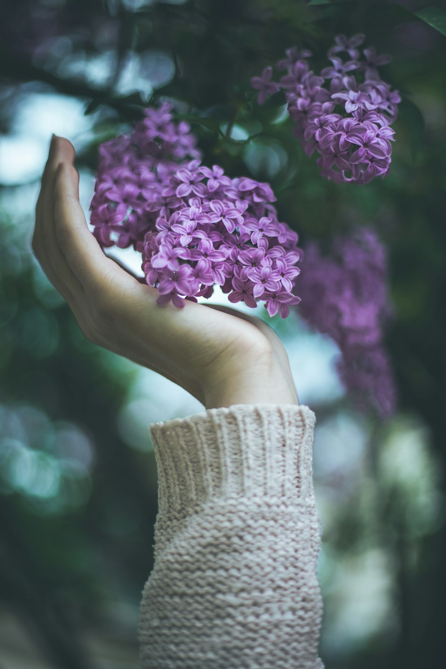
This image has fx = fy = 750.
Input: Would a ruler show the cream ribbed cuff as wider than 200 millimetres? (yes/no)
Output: no
